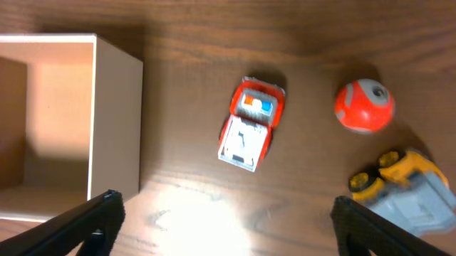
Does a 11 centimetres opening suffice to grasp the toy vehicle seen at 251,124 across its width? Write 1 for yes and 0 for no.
1
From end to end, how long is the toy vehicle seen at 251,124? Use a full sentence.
The maximum extent of the toy vehicle seen at 251,124 is roughly 9.8 centimetres.
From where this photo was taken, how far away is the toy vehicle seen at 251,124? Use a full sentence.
The camera's distance to the toy vehicle seen at 251,124 comes out to 22.9 centimetres.
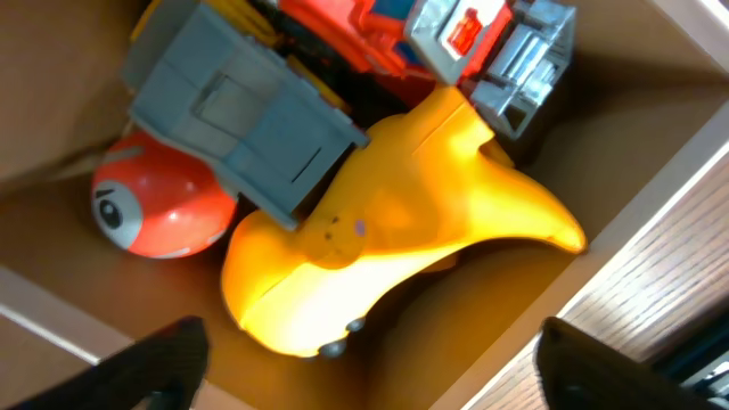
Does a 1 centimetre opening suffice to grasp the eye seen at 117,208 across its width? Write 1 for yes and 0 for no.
0
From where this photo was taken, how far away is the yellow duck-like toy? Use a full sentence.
The camera's distance to the yellow duck-like toy comes out to 11.4 centimetres.
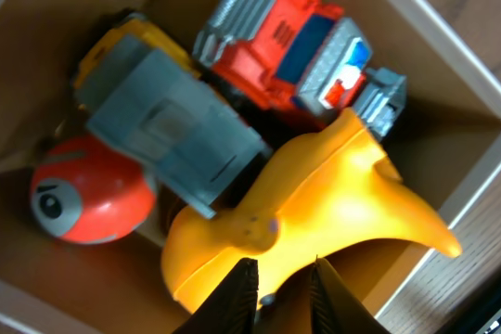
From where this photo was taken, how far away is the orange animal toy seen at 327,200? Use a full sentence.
The camera's distance to the orange animal toy seen at 327,200 comes out to 12.7 centimetres.
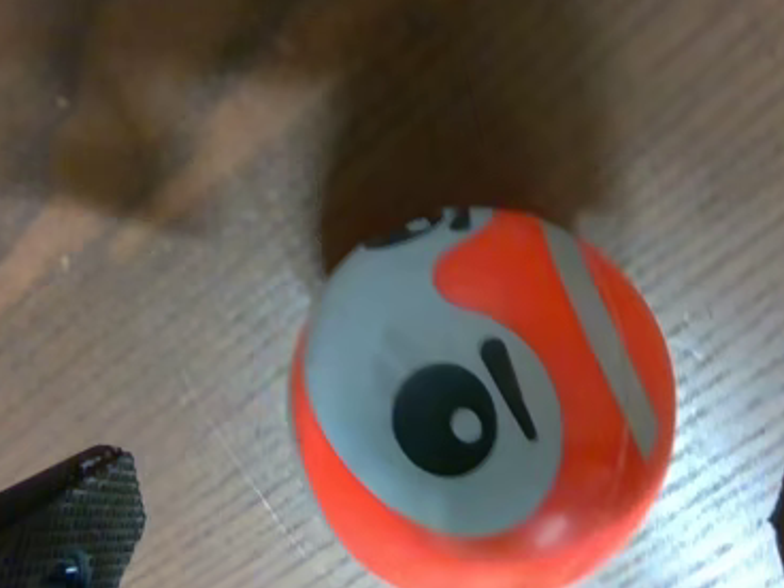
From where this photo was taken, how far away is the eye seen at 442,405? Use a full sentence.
The camera's distance to the eye seen at 442,405 comes out to 8.3 centimetres.
